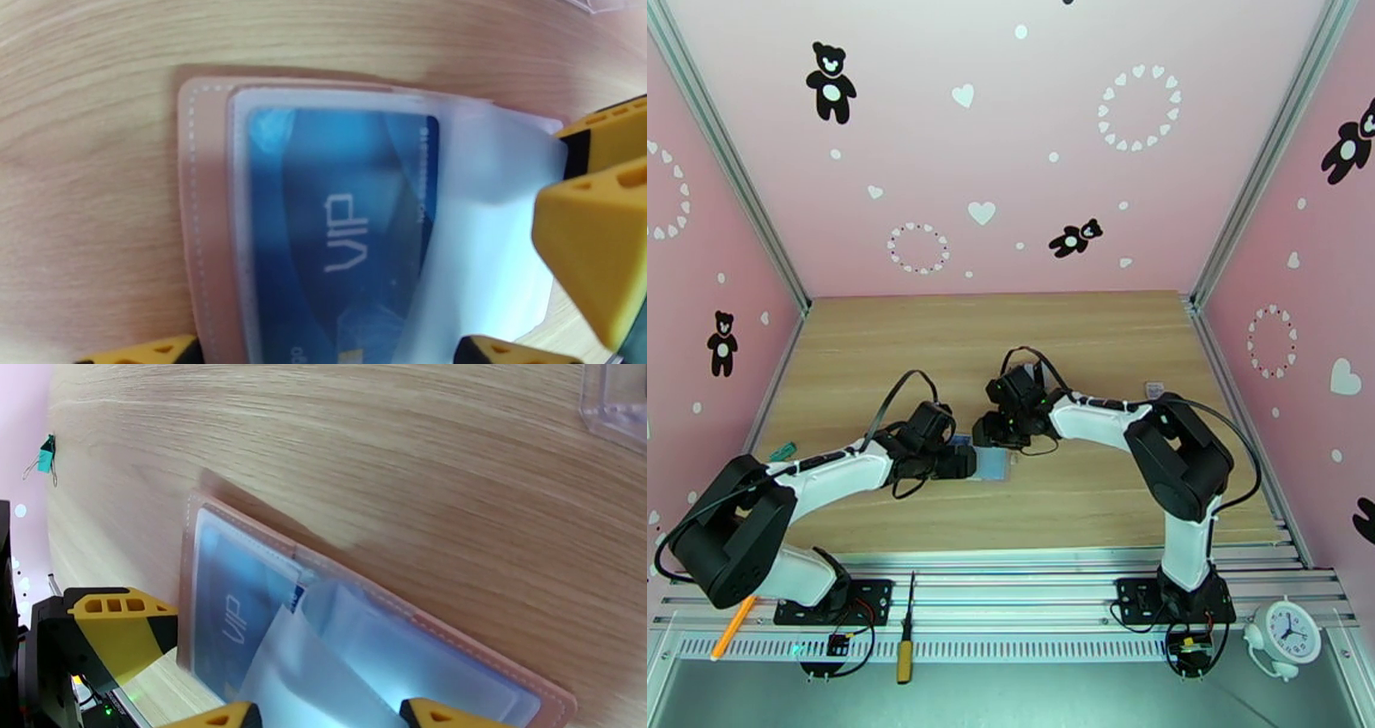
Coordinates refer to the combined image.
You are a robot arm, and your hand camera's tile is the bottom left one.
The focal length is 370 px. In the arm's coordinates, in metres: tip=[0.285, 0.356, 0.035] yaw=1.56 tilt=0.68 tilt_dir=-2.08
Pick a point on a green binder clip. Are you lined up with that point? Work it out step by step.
Green binder clip: at (45, 456)
Where the gripper would land if lowered straight down: (345, 705)
Gap right in the image ~ -0.419 m
Gap up in the image ~ 0.104 m
Image right, in the arm's axes = (cos(yaw), sin(yaw)) = (cos(1.56), sin(1.56)) = (0.011, 1.000)
Image up, in the arm's axes = (-sin(yaw), cos(yaw)) = (-1.000, 0.011)
Move = gap right * image right + gap up * image up = -0.419 * (0.011, 1.000) + 0.104 * (-1.000, 0.011) = (-0.109, -0.418) m
Target = tip + move = (0.285, 0.356) + (-0.109, -0.418) = (0.176, -0.062) m
Length of the move = sqrt((-0.109)**2 + (-0.418)**2) = 0.432 m
Lined up (within 0.02 m)? 0.432 >= 0.02, so no
